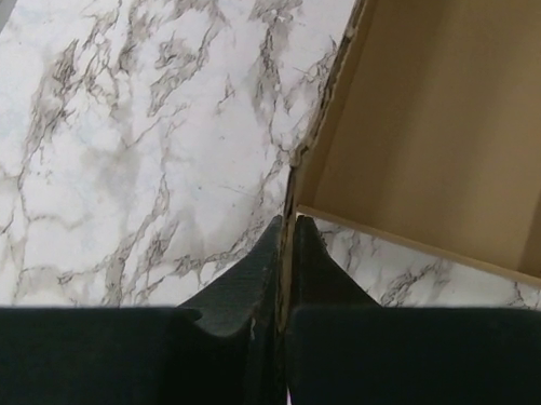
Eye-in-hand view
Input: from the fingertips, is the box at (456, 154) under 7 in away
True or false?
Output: False.
